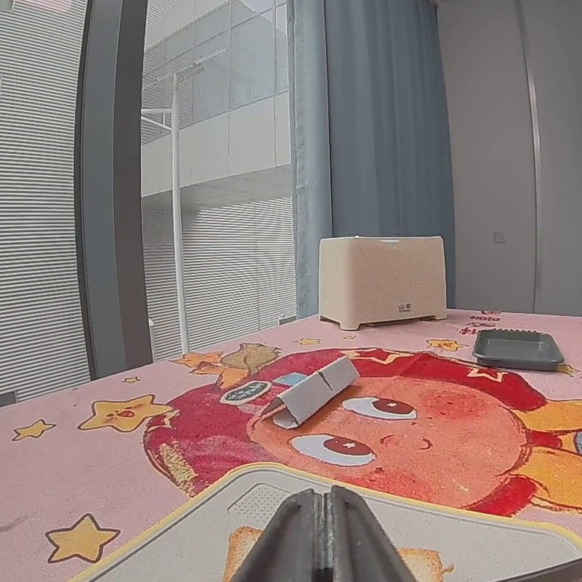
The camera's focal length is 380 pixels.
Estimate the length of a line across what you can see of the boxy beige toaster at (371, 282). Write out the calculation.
Real span: about 24.3 cm
Endpoints: (319, 283), (444, 282)
Span in pixels = sqrt((444 - 319)^2 + (283 - 282)^2) = 125 px
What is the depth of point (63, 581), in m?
0.122
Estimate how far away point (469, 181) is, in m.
2.525
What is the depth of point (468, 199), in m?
2.551
